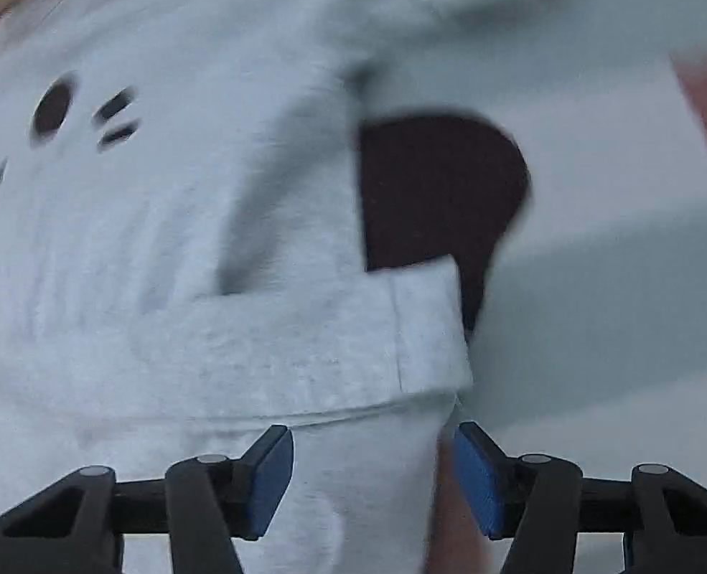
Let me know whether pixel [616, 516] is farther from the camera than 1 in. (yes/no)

yes

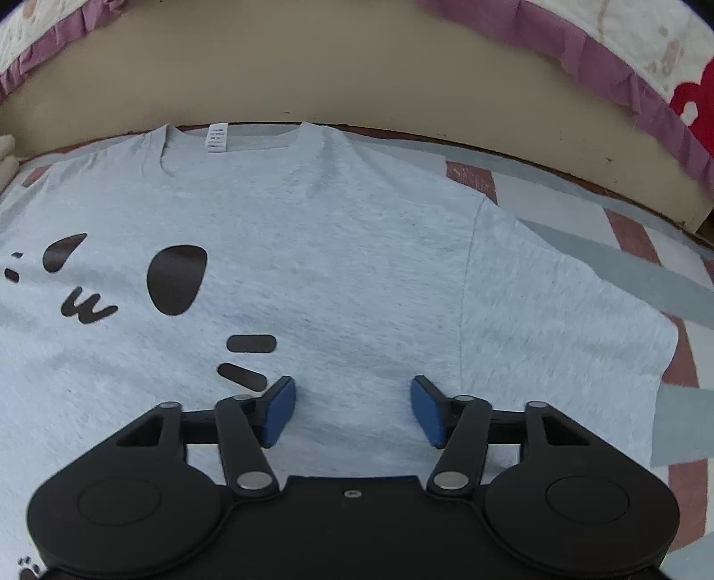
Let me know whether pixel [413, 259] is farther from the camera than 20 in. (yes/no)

no

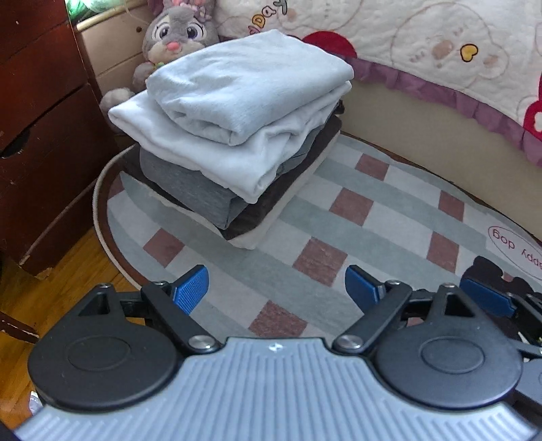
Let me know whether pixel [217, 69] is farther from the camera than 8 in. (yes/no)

yes

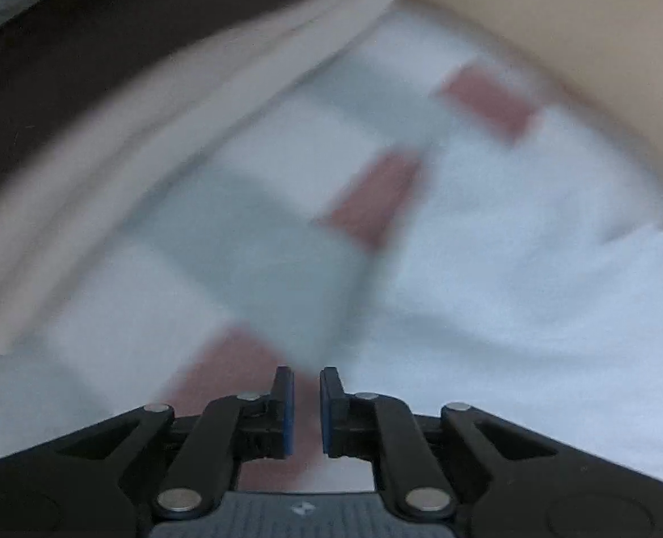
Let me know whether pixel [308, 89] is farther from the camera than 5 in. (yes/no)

yes

